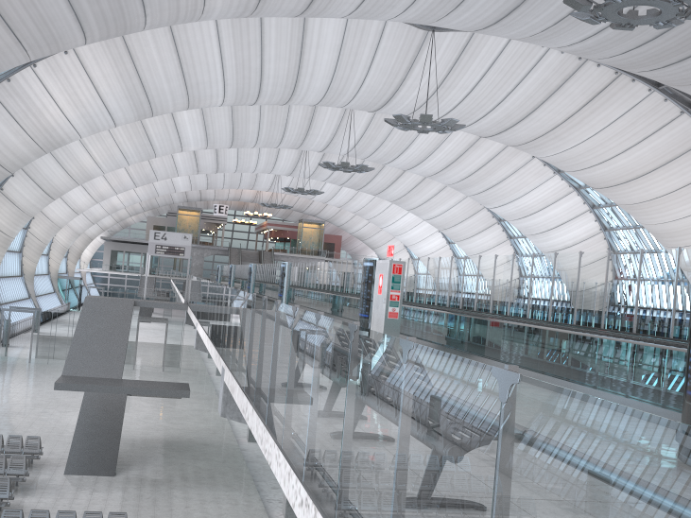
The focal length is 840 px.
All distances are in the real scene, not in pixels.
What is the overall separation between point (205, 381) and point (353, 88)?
60.7ft

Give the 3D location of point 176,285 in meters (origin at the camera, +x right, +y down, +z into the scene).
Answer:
(-11.76, 1.88, 58.23)

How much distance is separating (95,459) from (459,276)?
12.5 m

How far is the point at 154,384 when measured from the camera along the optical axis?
937 inches

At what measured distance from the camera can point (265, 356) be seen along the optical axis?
7501 millimetres

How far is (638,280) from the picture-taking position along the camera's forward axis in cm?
1296

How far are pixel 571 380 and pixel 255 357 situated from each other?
5352mm

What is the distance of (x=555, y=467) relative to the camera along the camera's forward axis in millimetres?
2001

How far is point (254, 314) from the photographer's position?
864 centimetres

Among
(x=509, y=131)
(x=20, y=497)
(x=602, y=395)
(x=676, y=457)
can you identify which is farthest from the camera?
(x=509, y=131)

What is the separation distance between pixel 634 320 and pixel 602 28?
22.1 m

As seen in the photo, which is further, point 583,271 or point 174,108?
point 174,108

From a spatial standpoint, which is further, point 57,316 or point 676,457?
point 57,316

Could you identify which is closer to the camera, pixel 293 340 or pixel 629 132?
pixel 293 340

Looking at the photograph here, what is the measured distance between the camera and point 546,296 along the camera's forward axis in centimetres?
1604

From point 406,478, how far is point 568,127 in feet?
157

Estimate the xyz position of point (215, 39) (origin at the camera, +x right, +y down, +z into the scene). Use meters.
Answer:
(-6.41, -10.80, 41.39)

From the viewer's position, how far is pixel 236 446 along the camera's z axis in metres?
30.3

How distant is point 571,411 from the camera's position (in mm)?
1952

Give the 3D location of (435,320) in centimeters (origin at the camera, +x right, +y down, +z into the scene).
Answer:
(189, 131, 1765)

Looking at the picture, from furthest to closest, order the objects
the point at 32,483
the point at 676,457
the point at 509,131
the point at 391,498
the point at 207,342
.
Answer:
the point at 509,131 → the point at 32,483 → the point at 207,342 → the point at 391,498 → the point at 676,457

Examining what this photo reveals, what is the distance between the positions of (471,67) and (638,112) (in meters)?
9.77

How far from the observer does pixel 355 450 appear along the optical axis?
3.92 metres
